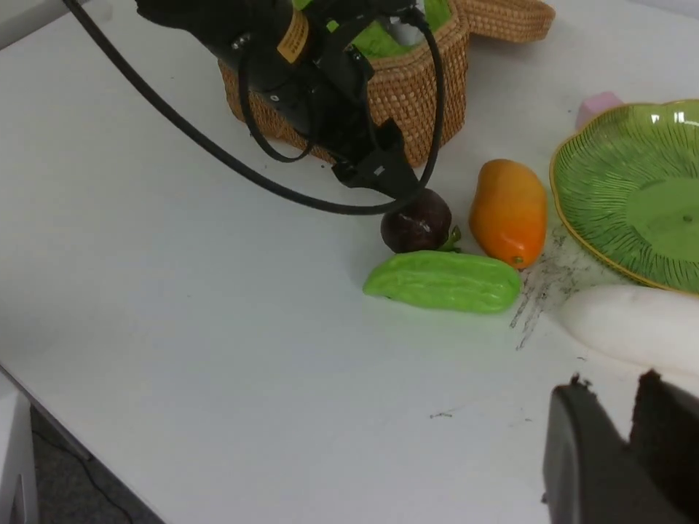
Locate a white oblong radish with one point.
(x=656, y=331)
